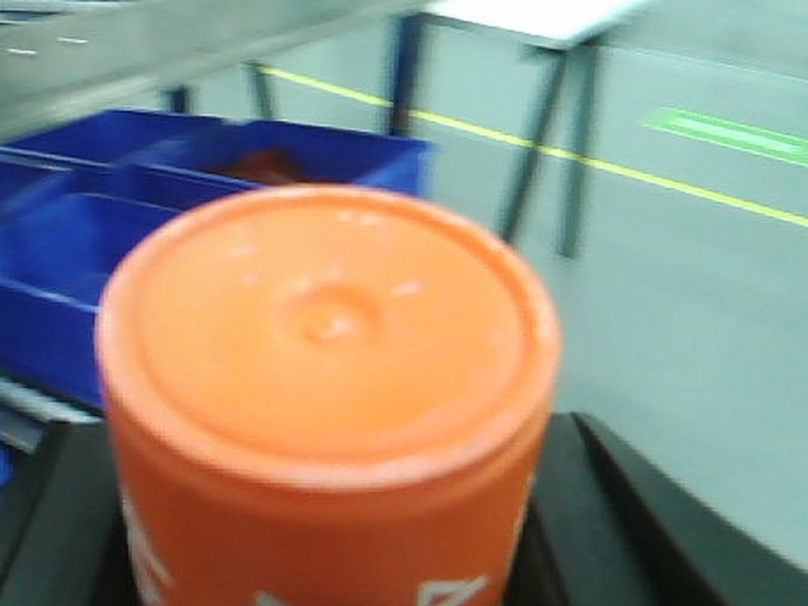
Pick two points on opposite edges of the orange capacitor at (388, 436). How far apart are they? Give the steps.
Physical size ≈ 4.1 cm
Edge pixels: (111, 436), (543, 436)
Size in pixels = 543 − 111 = 432 px
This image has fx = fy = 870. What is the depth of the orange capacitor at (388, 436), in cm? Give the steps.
Distance from the camera = focal length × physical size ÷ size in pixels = 870 × 4.1 ÷ 432 = 8.3 cm
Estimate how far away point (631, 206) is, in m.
2.69
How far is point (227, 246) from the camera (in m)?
0.10
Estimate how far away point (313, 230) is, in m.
0.10
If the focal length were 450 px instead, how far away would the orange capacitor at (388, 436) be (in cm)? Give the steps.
Distance from the camera = focal length × physical size ÷ size in pixels = 450 × 4.1 ÷ 432 = 4.3 cm
